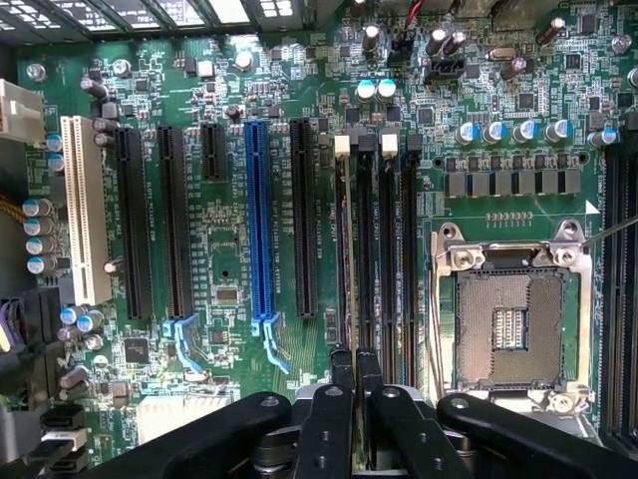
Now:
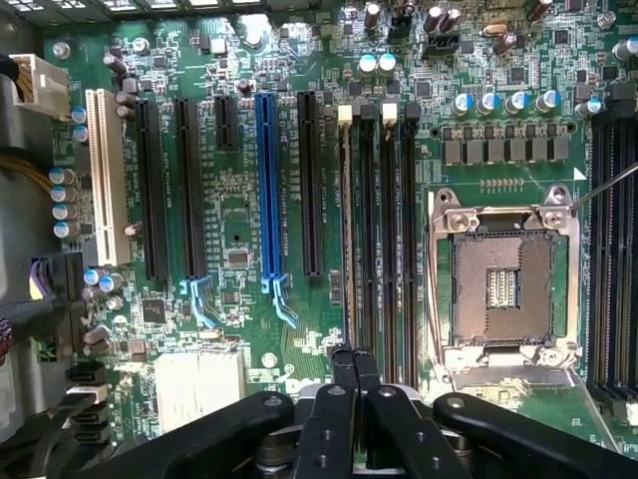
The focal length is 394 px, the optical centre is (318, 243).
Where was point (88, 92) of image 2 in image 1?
[63, 119]
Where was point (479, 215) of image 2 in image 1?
[485, 251]
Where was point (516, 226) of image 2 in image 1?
[524, 262]
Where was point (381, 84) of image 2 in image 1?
[380, 110]
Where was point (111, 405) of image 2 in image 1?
[90, 450]
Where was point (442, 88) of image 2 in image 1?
[445, 115]
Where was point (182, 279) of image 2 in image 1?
[167, 320]
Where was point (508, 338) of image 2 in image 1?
[516, 382]
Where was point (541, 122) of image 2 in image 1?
[551, 152]
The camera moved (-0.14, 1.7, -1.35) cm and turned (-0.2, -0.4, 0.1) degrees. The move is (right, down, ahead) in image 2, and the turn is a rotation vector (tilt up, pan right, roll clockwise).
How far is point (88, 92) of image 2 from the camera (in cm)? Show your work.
Match in image 1: (63, 119)
Lens distortion: small
With the camera's turn undone = (63, 119) rotated by (0.2, 0.4, -0.1) degrees = (66, 118)
Disparity in y = 118 - 92 = 26 px
Pixels from centre = 118 - 243 = -125 px
Depth = (focal length * move down - pixels from centre * move ahead) / disparity = (394 * 1.7 - (-125) * (-1.35)) / 26 = (669.8 - 168.75) / 26 = 501.05 / 26 = 19.3 cm
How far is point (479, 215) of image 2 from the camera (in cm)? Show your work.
Match in image 1: (485, 251)
Lens distortion: small
With the camera's turn undone = (485, 251) rotated by (0.2, 0.4, -0.1) degrees = (488, 249)
Disparity in y = 249 - 215 = 34 px
Pixels from centre = 249 - 243 = 6 px
Depth = (focal length * move down - pixels from centre * move ahead) / disparity = (394 * 1.7 - 6 * (-1.35)) / 34 = (669.8 - (-8.1)) / 34 = 677.9 / 34 = 19.9 cm
